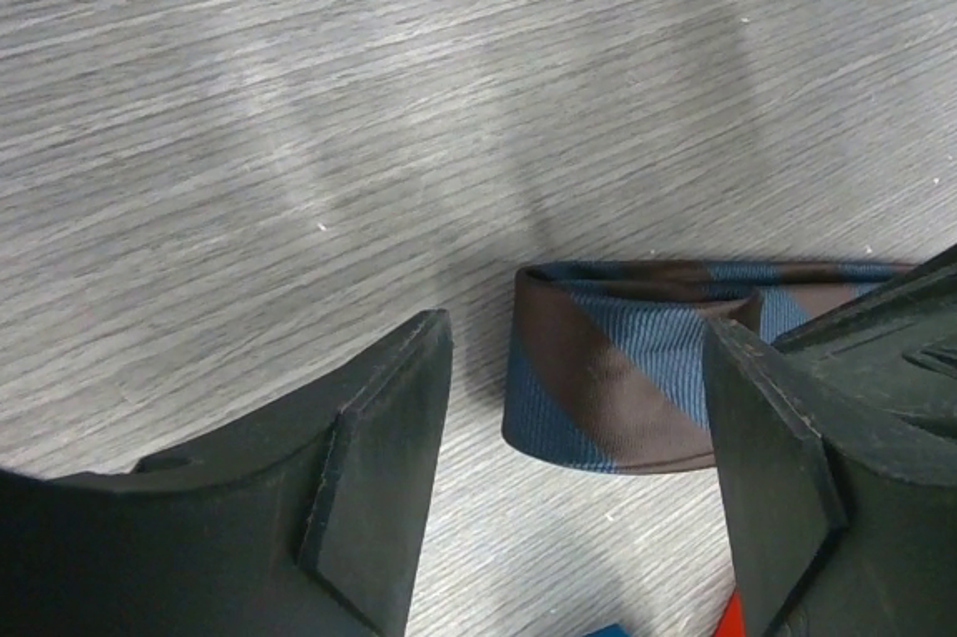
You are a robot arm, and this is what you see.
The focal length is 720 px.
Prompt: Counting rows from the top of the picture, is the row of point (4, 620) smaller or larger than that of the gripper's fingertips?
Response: Larger.

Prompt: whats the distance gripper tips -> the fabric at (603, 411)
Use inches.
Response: 1.3 inches.

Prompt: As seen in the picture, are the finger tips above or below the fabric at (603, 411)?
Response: Above.

